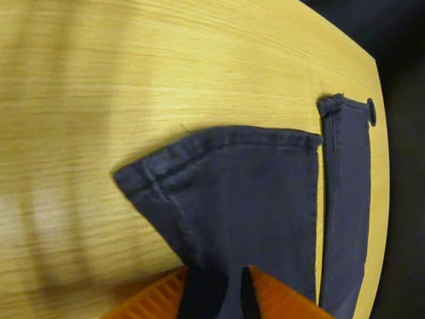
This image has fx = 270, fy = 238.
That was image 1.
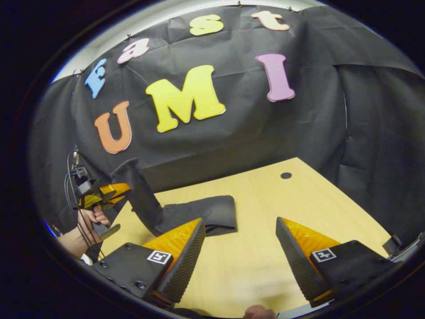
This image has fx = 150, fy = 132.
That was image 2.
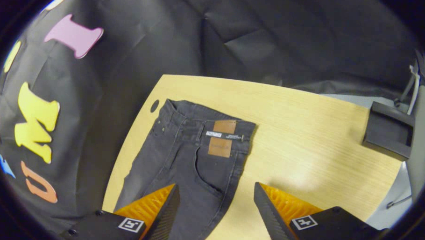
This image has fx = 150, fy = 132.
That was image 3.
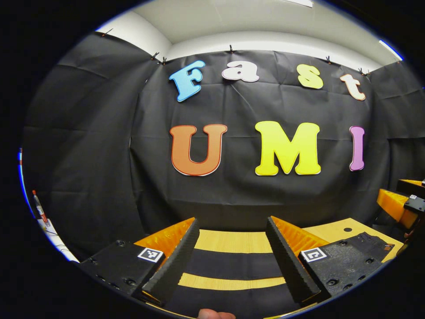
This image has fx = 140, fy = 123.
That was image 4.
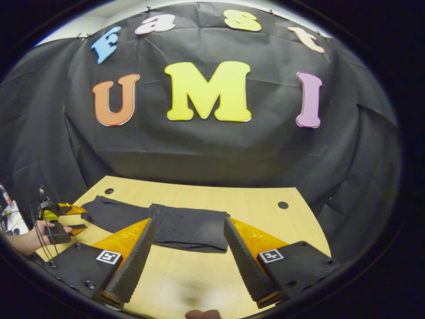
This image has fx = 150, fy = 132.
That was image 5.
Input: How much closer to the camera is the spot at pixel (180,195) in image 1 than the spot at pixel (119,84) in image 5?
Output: 0.399 m
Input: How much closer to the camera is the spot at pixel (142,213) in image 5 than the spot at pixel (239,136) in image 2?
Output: 0.217 m
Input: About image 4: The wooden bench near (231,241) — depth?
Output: About 0.508 m
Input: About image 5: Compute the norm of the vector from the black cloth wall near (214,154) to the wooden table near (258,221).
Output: About 0.376 m
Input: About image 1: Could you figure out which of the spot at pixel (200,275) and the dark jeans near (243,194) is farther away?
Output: The dark jeans near (243,194)
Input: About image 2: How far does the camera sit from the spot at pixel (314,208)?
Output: About 0.356 m
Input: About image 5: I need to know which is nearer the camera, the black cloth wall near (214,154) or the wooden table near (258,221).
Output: The wooden table
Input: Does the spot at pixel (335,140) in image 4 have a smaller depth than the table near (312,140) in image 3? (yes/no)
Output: No
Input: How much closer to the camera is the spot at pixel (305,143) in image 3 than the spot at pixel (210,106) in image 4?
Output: 0.526 m
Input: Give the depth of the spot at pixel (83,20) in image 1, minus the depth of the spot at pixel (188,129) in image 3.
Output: -0.182 m
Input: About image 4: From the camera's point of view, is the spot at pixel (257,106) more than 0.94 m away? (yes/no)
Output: No
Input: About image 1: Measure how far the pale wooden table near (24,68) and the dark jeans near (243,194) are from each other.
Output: About 0.136 m
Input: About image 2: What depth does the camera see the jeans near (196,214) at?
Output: About 0.470 m
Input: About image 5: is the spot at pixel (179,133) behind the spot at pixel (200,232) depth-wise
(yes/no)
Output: Yes
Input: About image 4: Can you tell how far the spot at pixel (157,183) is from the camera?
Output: About 0.702 m
